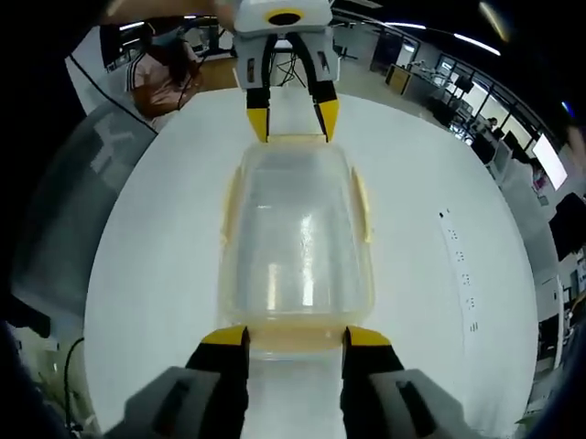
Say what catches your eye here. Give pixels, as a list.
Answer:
- seated person (164, 69)

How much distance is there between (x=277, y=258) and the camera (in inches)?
7.12

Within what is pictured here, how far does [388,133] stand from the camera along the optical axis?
1.307 feet

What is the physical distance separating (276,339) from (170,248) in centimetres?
17.9

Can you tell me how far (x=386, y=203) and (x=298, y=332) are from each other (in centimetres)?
24.4

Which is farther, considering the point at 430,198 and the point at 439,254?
the point at 430,198

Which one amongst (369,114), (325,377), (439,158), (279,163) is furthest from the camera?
(369,114)

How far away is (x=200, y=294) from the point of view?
0.606ft

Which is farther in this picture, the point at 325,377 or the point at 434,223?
the point at 434,223

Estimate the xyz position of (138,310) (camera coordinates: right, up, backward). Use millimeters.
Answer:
(-185, -89, -161)

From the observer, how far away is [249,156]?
0.224 metres

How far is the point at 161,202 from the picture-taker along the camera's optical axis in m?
0.235

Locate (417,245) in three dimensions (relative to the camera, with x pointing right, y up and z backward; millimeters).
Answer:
(181, -14, -242)

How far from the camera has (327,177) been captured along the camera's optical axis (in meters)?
0.221

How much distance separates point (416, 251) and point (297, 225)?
0.593 ft

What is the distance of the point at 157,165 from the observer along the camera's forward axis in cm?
27.4

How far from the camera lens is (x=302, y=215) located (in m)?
0.201

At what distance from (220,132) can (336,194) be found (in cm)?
27.9
